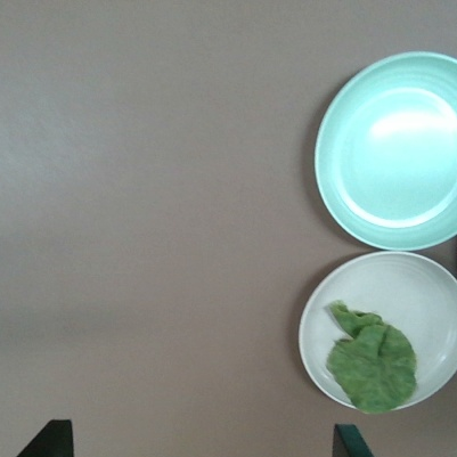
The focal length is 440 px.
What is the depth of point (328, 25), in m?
0.446
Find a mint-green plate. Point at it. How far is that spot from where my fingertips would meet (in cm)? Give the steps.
Where the fingertips would meet: at (203, 445), depth ≈ 16.4 cm
Mint-green plate: at (411, 156), depth ≈ 47.3 cm
Forward = object depth - fingertip depth = 47.3 - 16.4 = 30.9 cm
Right of the fingertips ≈ 20.4 cm
Down from the fingertips ≈ -19.3 cm
Total distance = √(forward² + right² + down²) = √(30.9² + 20.4² + (-19.3)²) = 41.8 cm
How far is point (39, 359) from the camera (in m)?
0.544
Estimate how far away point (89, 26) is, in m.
0.446
